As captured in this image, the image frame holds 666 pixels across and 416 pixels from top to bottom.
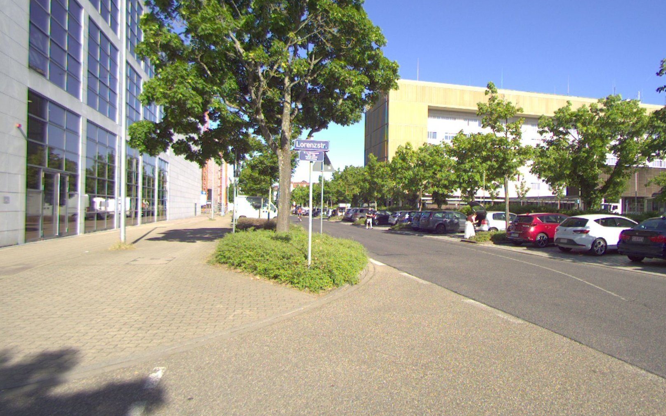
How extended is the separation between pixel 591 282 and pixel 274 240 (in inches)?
282

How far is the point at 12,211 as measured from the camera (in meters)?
13.9

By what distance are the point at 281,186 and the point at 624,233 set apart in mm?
10913

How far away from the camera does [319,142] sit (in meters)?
8.11

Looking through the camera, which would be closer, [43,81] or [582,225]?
[582,225]

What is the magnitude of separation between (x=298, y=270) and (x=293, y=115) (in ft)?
25.9

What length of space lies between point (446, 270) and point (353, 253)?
238cm

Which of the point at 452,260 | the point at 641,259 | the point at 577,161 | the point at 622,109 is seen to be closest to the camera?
the point at 452,260

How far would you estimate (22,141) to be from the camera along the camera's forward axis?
47.5 ft

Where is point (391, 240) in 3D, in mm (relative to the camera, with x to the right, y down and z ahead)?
(2634, 1402, 18093)

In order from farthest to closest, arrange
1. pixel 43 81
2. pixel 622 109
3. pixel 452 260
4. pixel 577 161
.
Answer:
pixel 577 161 > pixel 622 109 > pixel 43 81 > pixel 452 260

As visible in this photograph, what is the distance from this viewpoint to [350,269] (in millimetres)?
8636

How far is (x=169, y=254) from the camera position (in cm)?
1059

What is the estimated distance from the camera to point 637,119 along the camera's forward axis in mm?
20499

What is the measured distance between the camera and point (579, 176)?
88.1ft

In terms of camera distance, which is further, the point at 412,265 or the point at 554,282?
the point at 412,265

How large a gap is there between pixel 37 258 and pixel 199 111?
5454 mm

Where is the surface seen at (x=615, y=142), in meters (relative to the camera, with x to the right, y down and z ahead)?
(19.09, -4.29, 26.57)

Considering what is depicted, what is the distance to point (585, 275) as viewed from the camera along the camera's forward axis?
9.36m

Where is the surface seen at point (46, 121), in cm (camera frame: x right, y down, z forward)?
(-1112, -326, 1637)

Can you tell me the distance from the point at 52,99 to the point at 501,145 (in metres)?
20.3

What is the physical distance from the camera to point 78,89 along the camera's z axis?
1904cm
